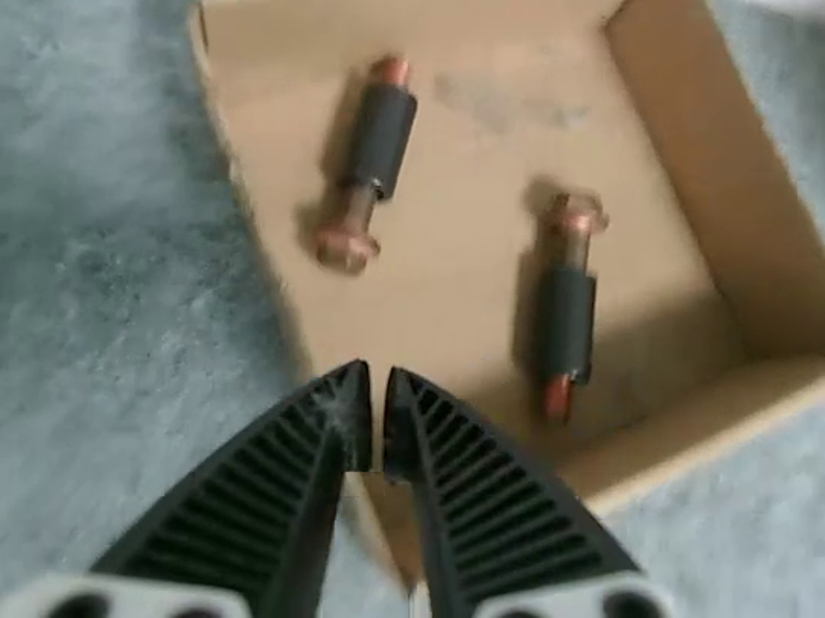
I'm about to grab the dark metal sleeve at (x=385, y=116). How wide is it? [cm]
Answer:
1.6
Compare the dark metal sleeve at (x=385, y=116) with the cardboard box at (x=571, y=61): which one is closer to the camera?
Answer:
dark metal sleeve
